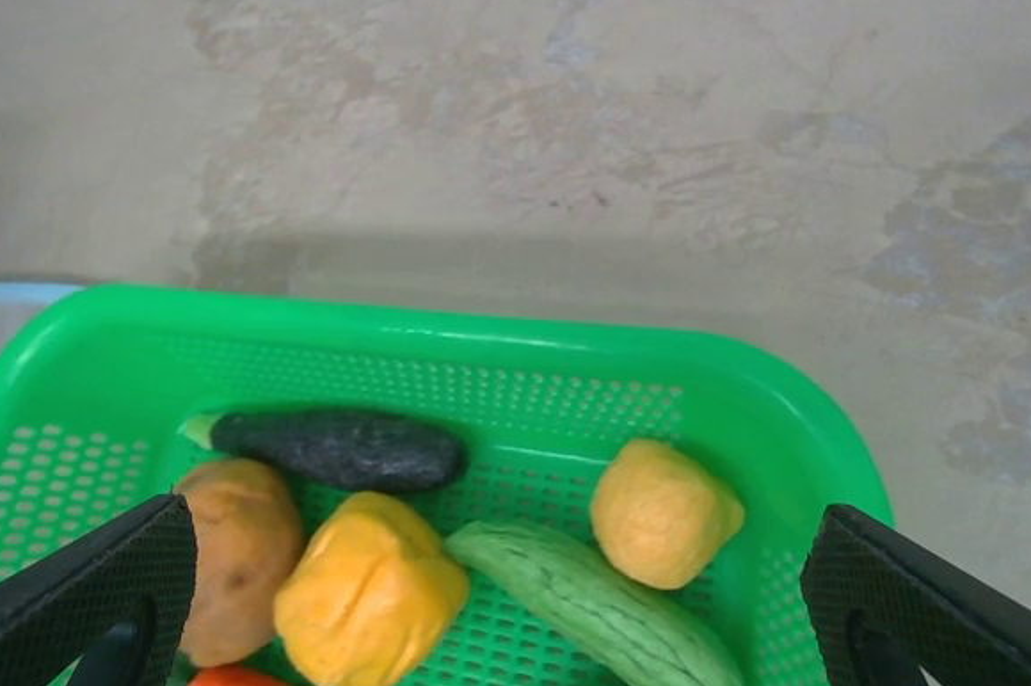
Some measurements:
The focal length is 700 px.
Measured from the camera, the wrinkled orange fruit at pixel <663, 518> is 26.1 cm away.
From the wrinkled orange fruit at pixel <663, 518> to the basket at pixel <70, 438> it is 28.4 cm.
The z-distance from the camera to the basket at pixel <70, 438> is 34.1 cm.
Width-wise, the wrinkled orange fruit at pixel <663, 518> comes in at 5.1 cm.
